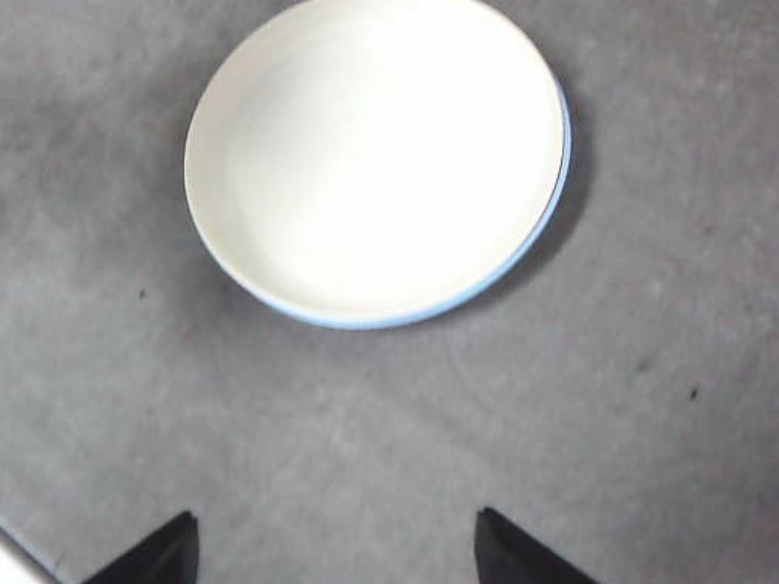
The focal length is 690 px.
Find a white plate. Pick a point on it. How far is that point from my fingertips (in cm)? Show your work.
Where the fingertips would meet: at (339, 533), depth ≈ 12.3 cm
White plate: at (375, 154), depth ≈ 40.0 cm
Ahead = object depth − fingertip depth = 40.0 − 12.3 = 27.7 cm
Right of the fingertips ≈ 2.3 cm
Down from the fingertips ≈ -15.2 cm
Total distance = √(ahead² + right² + down²) = √(27.7² + 2.3² + (-15.2)²) = 31.7 cm
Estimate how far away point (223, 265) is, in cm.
36.9
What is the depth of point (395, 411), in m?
0.35
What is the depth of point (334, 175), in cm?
40.1
